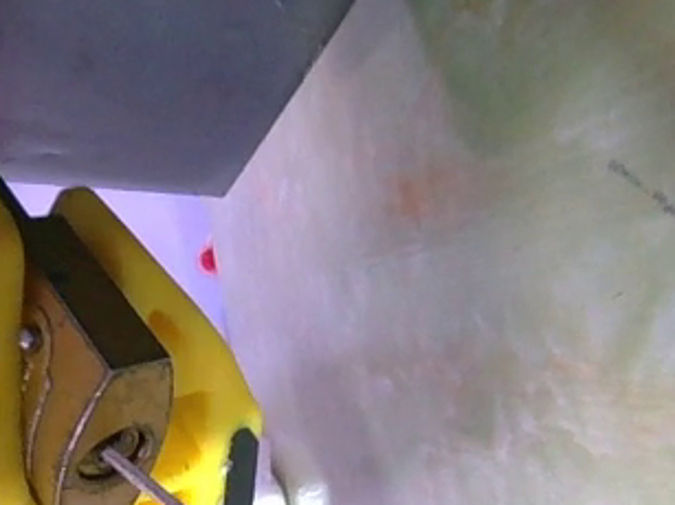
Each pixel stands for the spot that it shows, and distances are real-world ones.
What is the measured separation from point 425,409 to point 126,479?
0.143 metres

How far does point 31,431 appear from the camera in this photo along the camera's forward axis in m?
0.090

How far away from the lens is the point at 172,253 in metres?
0.721

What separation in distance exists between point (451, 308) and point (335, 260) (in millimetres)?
100

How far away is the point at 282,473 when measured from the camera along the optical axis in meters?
0.504

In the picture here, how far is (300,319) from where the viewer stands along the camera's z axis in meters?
0.373

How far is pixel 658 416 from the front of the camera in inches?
4.97

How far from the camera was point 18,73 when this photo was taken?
0.134 meters

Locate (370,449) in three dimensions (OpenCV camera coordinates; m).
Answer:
(0.011, 0.069, 0.294)

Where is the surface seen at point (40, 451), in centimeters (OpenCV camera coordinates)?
(-3.2, 2.1, 9.0)

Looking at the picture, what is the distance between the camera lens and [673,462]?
0.408 ft

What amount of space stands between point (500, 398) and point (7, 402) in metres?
0.115

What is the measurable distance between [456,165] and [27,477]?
117mm

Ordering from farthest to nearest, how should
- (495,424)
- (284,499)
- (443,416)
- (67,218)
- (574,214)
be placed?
(284,499) > (443,416) > (495,424) > (574,214) > (67,218)

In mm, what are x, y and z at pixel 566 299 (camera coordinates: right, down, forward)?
(39, 8, 147)

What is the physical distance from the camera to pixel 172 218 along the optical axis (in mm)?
725

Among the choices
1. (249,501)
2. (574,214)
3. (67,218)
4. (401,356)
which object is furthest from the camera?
(401,356)

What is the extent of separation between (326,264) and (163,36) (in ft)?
0.603

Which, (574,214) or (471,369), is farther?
(471,369)

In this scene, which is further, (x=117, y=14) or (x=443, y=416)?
(x=443, y=416)

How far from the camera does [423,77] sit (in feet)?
0.637

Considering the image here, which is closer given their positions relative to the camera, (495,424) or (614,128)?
(614,128)

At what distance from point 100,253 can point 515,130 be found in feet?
0.281
